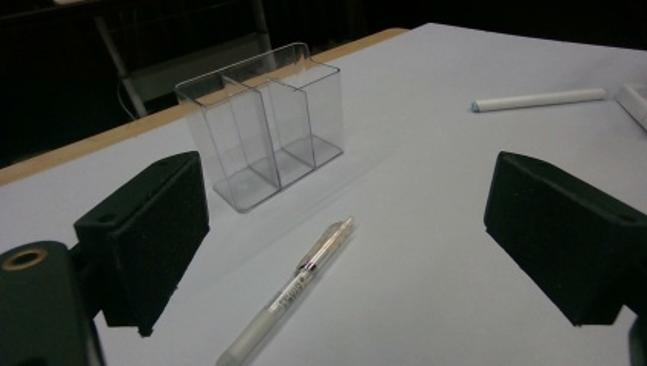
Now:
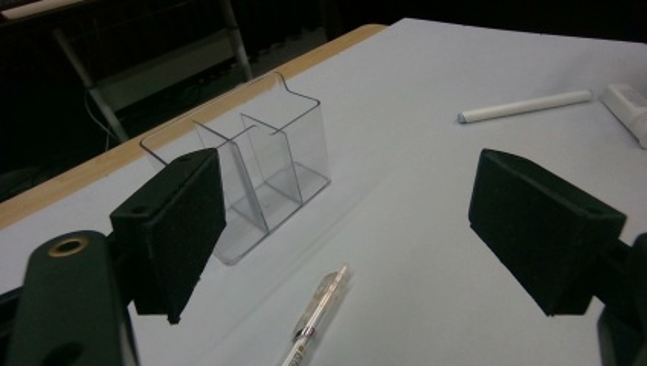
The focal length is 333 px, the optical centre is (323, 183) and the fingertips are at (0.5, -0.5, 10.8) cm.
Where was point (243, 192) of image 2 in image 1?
[263, 153]
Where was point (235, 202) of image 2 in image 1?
[254, 162]
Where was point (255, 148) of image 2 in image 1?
[277, 120]
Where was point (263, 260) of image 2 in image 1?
[273, 211]
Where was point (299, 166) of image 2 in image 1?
[316, 138]
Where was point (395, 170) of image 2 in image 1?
[407, 146]
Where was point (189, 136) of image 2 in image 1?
[218, 93]
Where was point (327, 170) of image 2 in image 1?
[341, 142]
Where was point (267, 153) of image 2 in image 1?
[288, 126]
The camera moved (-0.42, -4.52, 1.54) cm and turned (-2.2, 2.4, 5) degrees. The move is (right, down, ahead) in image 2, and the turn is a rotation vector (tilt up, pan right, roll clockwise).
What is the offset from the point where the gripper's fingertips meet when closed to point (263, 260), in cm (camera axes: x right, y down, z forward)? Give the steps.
Same point in image 1: (273, 211)
Lens distortion: small
Without the rotation = (273, 211) rotated by (2.2, -2.4, -5) degrees = (261, 203)
Parallax in y = 203 - 260 = -57 px
Pixels from centre = 203 - 183 = 20 px
Depth = (focal length · move down - pixels from centre · move ahead) / parallax = (333 · (-4.52) - 20 · 1.54) / (-57) = (-1505.16 - 30.8) / (-57) = -1535.96 / (-57) = 26.9 cm
Right of the camera = (x - centre x) · depth / focal length = (263 - 323) · 26.9 / 333 = -4.8 cm
Down from the camera = (y - centre y) · depth / focal length = (260 - 183) · 26.9 / 333 = 6.2 cm
From the fingertips = (right, down, depth) - fingertips = (-4.8, 6.2, 26.9) - (0.5, -0.5, 10.8) = (-5.3, 6.7, 16.1) cm
Between the fingers? no
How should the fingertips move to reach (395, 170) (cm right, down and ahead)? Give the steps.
Same point in image 1: (407, 146)
Lens distortion: small
Without the rotation = (407, 146) rotated by (2.2, -2.4, -5) degrees = (389, 127)
Parallax in y = 127 - 170 = -43 px
Pixels from centre = 127 - 183 = -56 px
Depth = (focal length · move down - pixels from centre · move ahead) / parallax = (333 · (-4.52) - (-56) · 1.54) / (-43) = (-1505.16 - (-86.24)) / (-43) = -1418.92 / (-43) = 33.0 cm
Right of the camera = (x - centre x) · depth / focal length = (395 - 323) · 33.0 / 333 = 7.1 cm
Down from the camera = (y - centre y) · depth / focal length = (170 - 183) · 33.0 / 333 = -1.3 cm
From the fingertips = (right, down, depth) - fingertips = (7.1, -1.3, 33.0) - (0.5, -0.5, 10.8) = (6.6, -0.8, 22.2) cm
Between the fingers? no
